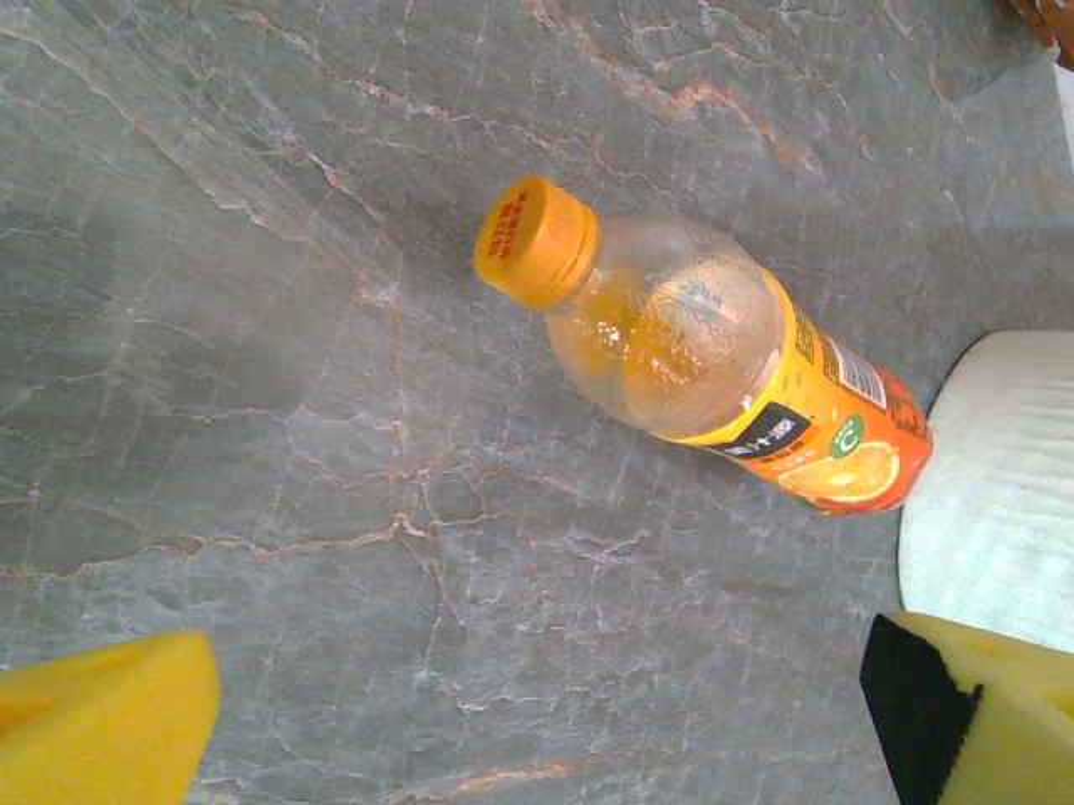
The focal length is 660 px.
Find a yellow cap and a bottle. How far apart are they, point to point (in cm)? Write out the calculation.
Yellow cap: at (534, 247), depth ≈ 15.6 cm
Bottle: at (673, 331), depth ≈ 17.3 cm
Offset across the image ≈ 4.1 cm
Depth offset = 17.3 − 15.6 = 1.7 cm
Distance = √(offset across the image² + depth offset²) = √(4.1² + 1.7²) = 4.4 cm
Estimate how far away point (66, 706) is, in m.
0.071
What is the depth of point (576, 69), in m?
0.207
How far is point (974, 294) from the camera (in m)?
0.411
